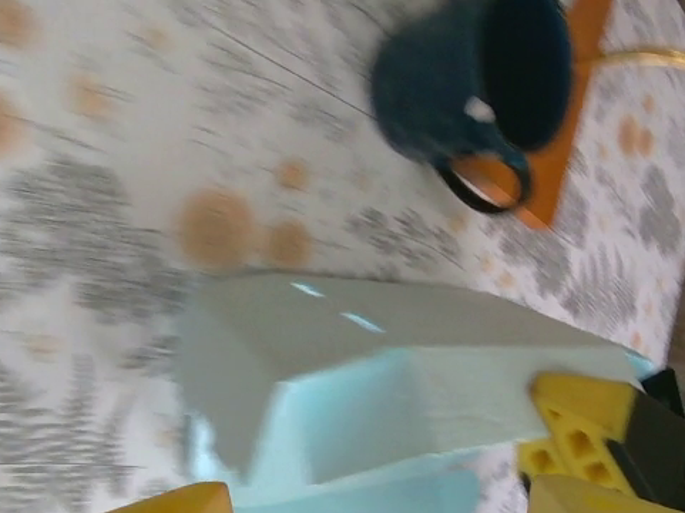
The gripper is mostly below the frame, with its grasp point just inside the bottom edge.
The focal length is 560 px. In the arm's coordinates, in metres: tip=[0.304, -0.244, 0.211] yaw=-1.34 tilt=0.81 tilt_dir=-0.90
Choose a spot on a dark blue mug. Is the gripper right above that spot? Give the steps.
Dark blue mug: at (472, 80)
Spot straight below the gripper: (63, 343)
Gap right in the picture ≈ 0.164 m
Gap up in the picture ≈ 0.116 m
Picture right, in the arm's axes = (cos(yaw), sin(yaw)) = (cos(-1.34), sin(-1.34)) = (0.229, -0.973)
Picture up, in the arm's axes = (-sin(yaw), cos(yaw)) = (0.973, 0.229)
Move = gap right × picture right + gap up × picture up = 0.164 × (0.229, -0.973) + 0.116 × (0.973, 0.229) = (0.150, -0.133) m
New position = tip + move = (0.304, -0.244) + (0.150, -0.133) = (0.454, -0.377) m
Length of the move = √(0.150² + (-0.133)²) = 0.200 m
Lined up (within 0.02 m)? 0.200 ≥ 0.02, so no
